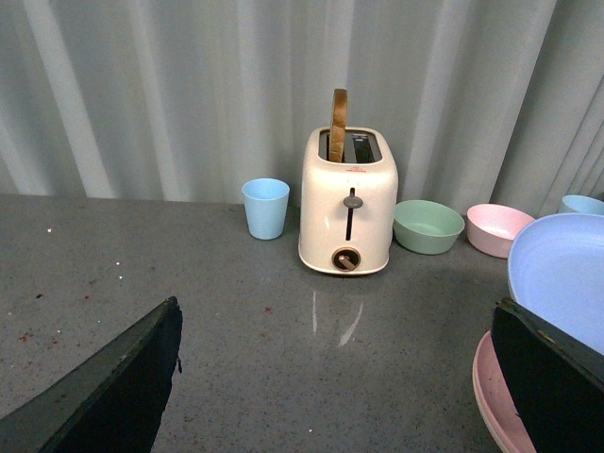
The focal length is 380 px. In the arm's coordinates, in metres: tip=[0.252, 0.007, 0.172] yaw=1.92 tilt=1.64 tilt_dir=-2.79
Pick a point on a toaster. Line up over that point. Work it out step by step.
Toaster: at (349, 195)
Where the gripper would land: below the image
Error right in the image ≈ 0.056 m
Error up in the image ≈ 0.368 m
Image right, in the arm's axes = (cos(yaw), sin(yaw)) = (cos(1.92), sin(1.92)) = (-0.342, 0.940)
Image up, in the arm's axes = (-sin(yaw), cos(yaw)) = (-0.940, -0.342)
Move = error right * image right + error up * image up = 0.056 * (-0.342, 0.940) + 0.368 * (-0.940, -0.342) = (-0.365, -0.073) m
Goal = tip + move = (0.252, 0.007) + (-0.365, -0.073) = (-0.113, -0.066) m
Length of the move = sqrt((-0.365)^2 + (-0.073)^2) = 0.372 m
Lined up to begin with (within 0.02 m)? 0.372 >= 0.02, so no
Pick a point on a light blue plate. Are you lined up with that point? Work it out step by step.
Light blue plate: at (557, 255)
Where the gripper would land: below the image
Error right in the image ≈ 0.238 m
Error up in the image ≈ 0.226 m
Image right, in the arm's axes = (cos(yaw), sin(yaw)) = (cos(1.92), sin(1.92)) = (-0.342, 0.940)
Image up, in the arm's axes = (-sin(yaw), cos(yaw)) = (-0.940, -0.342)
Move = error right * image right + error up * image up = 0.238 * (-0.342, 0.940) + 0.226 * (-0.940, -0.342) = (-0.294, 0.146) m
Goal = tip + move = (0.252, 0.007) + (-0.294, 0.146) = (-0.042, 0.153) m
Length of the move = sqrt((-0.294)^2 + 0.146^2) = 0.328 m
Lined up (within 0.02 m)? 0.328 >= 0.02, so no
